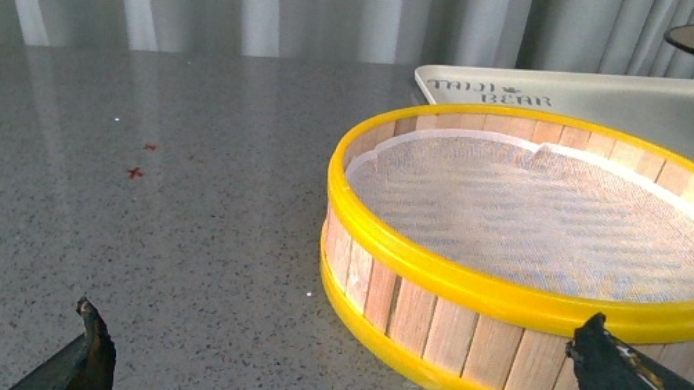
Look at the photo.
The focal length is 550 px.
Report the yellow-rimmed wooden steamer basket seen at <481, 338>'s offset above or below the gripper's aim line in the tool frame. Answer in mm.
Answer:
79 down
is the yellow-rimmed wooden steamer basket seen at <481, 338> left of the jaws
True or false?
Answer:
False.
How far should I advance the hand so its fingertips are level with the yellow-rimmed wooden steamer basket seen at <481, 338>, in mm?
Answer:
92
